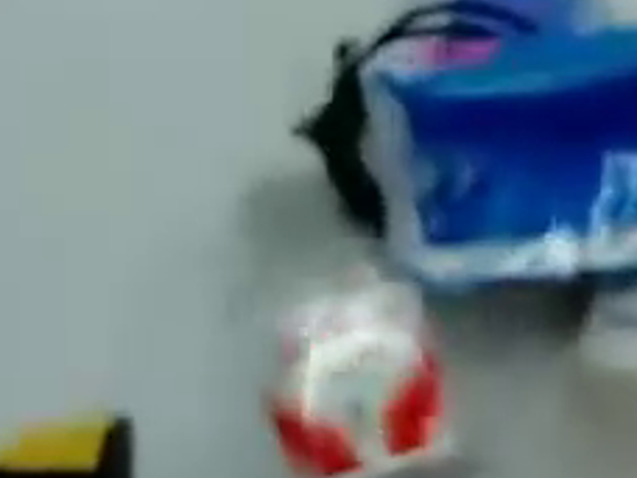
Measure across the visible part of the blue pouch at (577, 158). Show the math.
Real size ≈ 7.5 cm
Edges: (565, 33), (589, 275)
Size in the image = √((589 − 565)² + (275 − 33)²) = 243 px
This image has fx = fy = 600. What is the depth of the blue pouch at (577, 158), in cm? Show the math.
Depth = focal length × real size ÷ size in the image = 600 × 7.5 ÷ 243 = 18.5 cm
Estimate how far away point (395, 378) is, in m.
0.140
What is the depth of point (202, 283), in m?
0.203
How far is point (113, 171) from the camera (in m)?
0.223
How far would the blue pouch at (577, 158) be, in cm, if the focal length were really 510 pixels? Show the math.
Depth = focal length × real size ÷ size in the image = 510 × 7.5 ÷ 243 = 15.7 cm
